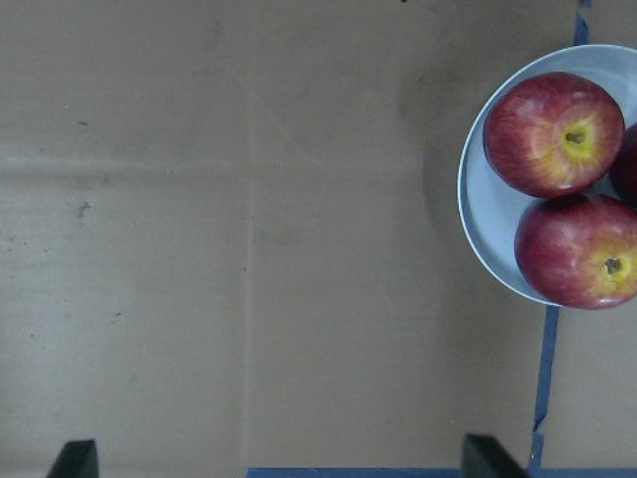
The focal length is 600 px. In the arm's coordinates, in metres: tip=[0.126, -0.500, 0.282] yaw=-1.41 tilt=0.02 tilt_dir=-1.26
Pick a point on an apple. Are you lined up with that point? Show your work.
Apple: pixel (553, 133)
Spot straight below the gripper: (243, 278)
Error right in the picture ~ 0.187 m
Error up in the picture ~ 0.096 m
Picture right, in the arm's axes = (cos(yaw), sin(yaw)) = (cos(-1.41), sin(-1.41)) = (0.160, -0.987)
Picture up, in the arm's axes = (-sin(yaw), cos(yaw)) = (0.987, 0.160)
Move = error right * picture right + error up * picture up = 0.187 * (0.160, -0.987) + 0.096 * (0.987, 0.160) = (0.125, -0.169) m
Goal = tip + move = (0.126, -0.500) + (0.125, -0.169) = (0.251, -0.669) m
Distance to move = sqrt(0.125**2 + (-0.169)**2) = 0.210 m
Lined up (within 0.02 m)? 0.210 >= 0.02, so no
